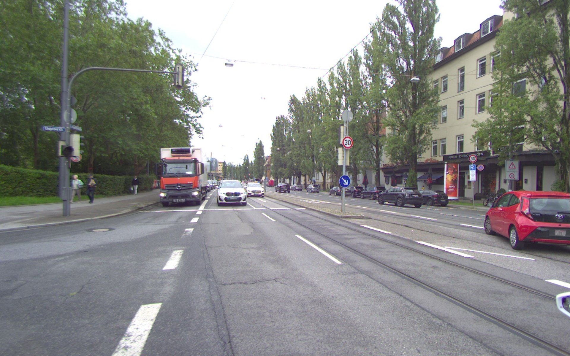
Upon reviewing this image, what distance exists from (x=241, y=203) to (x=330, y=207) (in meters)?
6.09

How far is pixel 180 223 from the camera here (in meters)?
10.1

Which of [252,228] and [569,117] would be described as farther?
[569,117]

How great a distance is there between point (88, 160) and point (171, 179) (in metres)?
28.0

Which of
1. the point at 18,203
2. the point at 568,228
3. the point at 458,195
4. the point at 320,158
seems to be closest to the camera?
the point at 568,228

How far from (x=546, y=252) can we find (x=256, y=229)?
288 inches

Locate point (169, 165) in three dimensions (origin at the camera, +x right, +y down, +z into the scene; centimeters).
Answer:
(-779, -95, 1939)

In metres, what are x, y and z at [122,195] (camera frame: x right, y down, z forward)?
(-13.20, 1.22, 23.39)

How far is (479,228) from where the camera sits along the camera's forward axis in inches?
403

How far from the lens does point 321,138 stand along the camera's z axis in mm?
61699

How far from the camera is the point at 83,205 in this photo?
14.6 metres

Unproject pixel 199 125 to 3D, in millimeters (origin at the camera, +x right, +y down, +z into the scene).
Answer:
(-11558, -6905, 38370)

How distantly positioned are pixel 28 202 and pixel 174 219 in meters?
9.53

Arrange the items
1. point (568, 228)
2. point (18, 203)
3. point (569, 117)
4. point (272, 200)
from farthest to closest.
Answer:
point (569, 117) > point (272, 200) > point (18, 203) > point (568, 228)

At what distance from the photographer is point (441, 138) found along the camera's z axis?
41.0 metres

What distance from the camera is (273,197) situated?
25.8 metres

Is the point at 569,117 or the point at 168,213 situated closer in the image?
the point at 168,213

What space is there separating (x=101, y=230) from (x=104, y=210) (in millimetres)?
5619

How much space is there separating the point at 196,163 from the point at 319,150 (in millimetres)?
45049

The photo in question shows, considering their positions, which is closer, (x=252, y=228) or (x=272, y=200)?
(x=252, y=228)

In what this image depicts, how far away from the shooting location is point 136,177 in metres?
28.9

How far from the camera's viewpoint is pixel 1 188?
16815mm

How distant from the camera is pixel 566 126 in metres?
20.6
